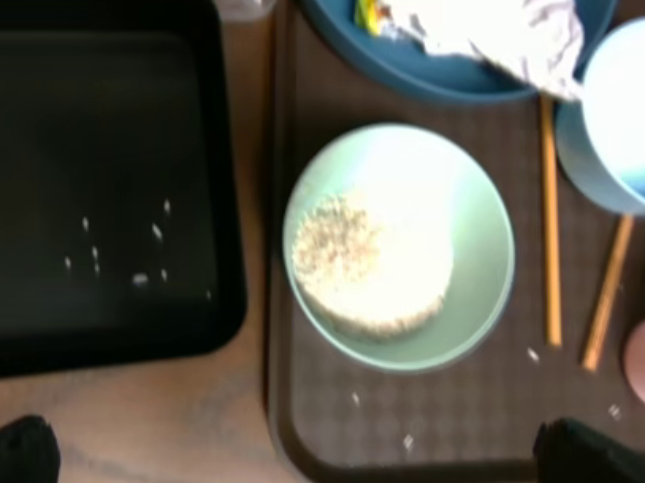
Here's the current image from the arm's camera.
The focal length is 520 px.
With depth held fixed, what translation aligns the gripper with the black tray at column 8, row 105, in metres? Return JSON. Count right and up as positive. Answer: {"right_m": -0.147, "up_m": 0.030}
Give me the in-plane correction for aiming the gripper at the large dark-blue bowl at column 420, row 83. Answer in metres. Return JSON. Use signs: + is right and up. Answer: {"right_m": 0.065, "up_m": 0.040}
Please estimate how far the black tray at column 8, row 105 lies ahead of the gripper tips along its pointing axis. Answer in metres. Return JSON. Answer: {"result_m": 0.200}
is the pale-green bowl at column 395, row 160 left of the jaws
Return JSON. Answer: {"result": false}
Quick check: fingertips to the pale-green bowl at column 395, row 160, along the approach axis, how far, in metres? Return JSON. Answer: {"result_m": 0.206}
